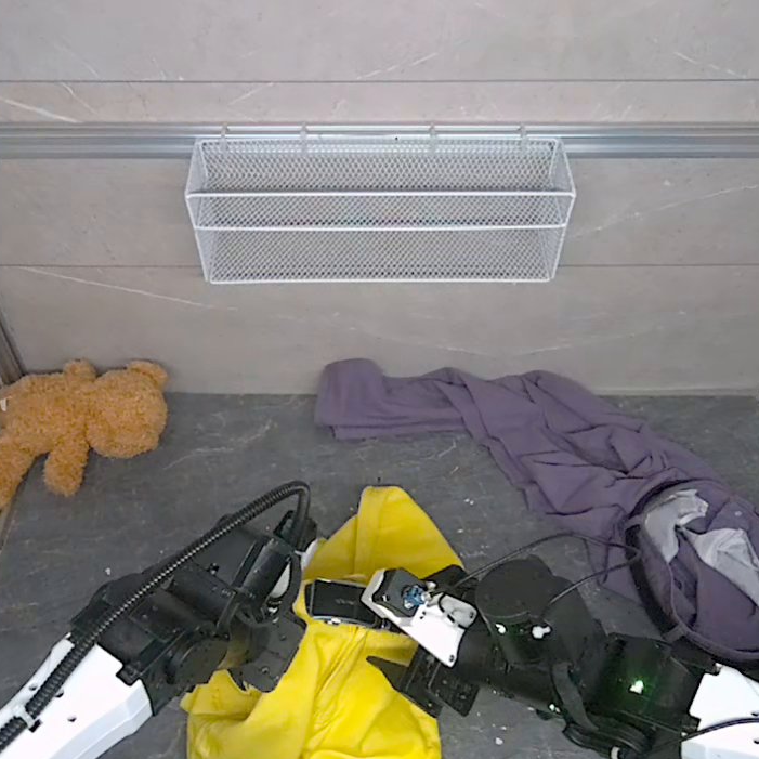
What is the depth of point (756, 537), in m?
1.019
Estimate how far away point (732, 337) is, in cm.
118.2
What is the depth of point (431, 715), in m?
0.672
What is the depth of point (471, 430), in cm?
116.6
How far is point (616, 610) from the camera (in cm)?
99.2
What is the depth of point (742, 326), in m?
1.175
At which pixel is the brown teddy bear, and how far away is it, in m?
(60, 417), 1.076 m
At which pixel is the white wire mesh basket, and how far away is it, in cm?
(254, 222), 95.3 cm
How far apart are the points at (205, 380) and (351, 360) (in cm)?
23.3
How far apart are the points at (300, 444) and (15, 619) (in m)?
0.448
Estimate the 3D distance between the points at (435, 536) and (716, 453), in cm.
45.4
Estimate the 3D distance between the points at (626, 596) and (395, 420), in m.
0.413
